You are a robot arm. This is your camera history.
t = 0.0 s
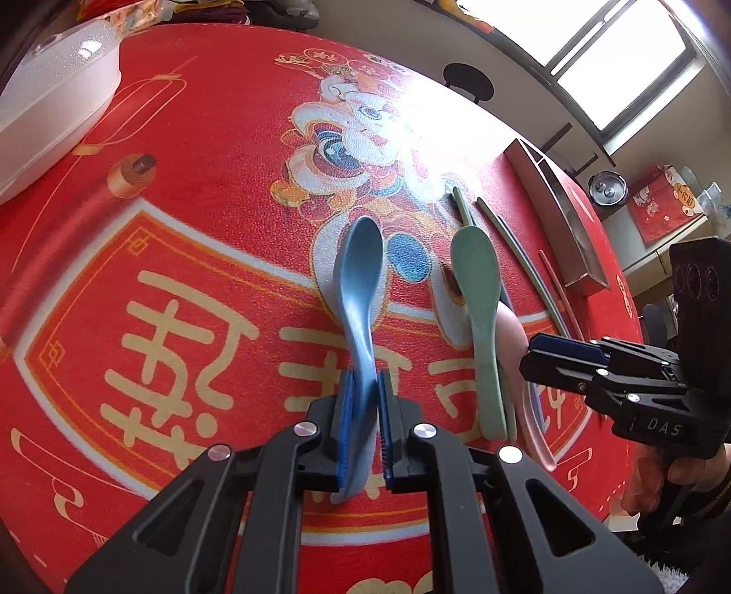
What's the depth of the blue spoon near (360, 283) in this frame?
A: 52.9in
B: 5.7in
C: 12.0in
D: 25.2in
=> B
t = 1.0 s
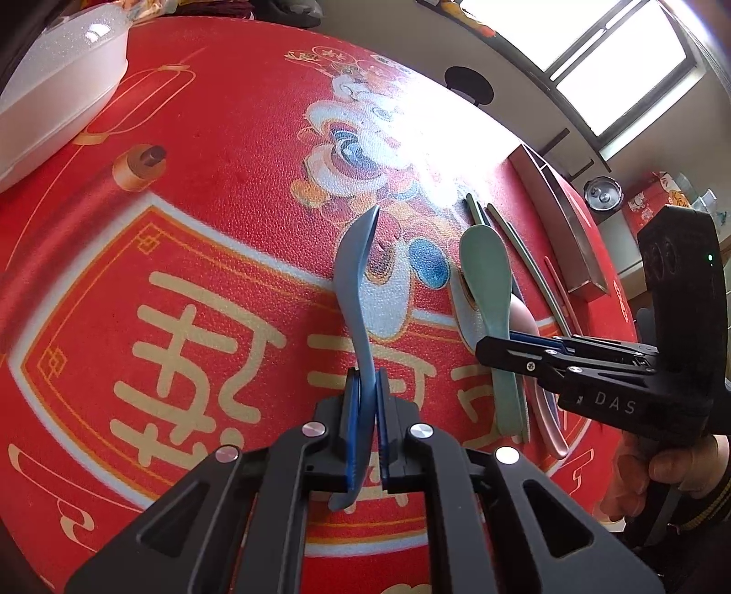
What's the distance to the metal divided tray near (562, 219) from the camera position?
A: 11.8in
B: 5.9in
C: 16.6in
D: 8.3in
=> A
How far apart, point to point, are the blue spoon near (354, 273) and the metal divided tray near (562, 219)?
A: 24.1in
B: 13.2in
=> B
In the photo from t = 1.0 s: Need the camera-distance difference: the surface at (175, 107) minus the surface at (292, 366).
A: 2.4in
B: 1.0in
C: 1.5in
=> B
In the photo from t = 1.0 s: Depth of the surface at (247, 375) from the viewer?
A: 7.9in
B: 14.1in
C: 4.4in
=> C
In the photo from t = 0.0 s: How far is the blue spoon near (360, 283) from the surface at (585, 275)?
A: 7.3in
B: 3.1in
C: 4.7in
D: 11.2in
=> D
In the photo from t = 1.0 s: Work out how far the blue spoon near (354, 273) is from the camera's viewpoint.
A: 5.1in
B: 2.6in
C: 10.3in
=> A
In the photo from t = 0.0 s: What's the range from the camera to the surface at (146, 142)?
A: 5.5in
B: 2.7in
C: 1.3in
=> A
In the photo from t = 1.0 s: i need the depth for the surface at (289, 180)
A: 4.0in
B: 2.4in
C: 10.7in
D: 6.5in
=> D
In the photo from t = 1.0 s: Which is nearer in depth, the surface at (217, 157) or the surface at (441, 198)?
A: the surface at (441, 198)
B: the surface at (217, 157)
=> B
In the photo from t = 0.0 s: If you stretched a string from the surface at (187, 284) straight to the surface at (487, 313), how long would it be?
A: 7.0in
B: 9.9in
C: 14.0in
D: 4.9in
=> A
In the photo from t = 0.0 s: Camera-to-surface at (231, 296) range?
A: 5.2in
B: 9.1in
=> A
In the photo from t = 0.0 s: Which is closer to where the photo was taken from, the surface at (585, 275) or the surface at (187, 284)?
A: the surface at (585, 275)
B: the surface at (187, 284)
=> B
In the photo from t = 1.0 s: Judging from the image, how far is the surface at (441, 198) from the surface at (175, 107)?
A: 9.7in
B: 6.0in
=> A
